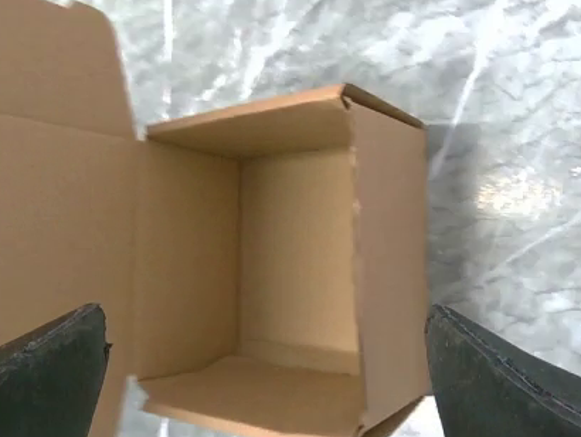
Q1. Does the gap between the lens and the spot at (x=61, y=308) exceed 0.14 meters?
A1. yes

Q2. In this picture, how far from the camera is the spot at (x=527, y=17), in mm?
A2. 207 millimeters

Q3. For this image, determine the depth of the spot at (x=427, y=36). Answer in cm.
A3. 23.0 centimeters

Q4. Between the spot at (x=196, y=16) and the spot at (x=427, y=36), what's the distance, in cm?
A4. 13.9 centimeters

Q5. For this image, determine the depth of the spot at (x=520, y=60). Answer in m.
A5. 0.208 meters

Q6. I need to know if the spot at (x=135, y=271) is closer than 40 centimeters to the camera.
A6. yes

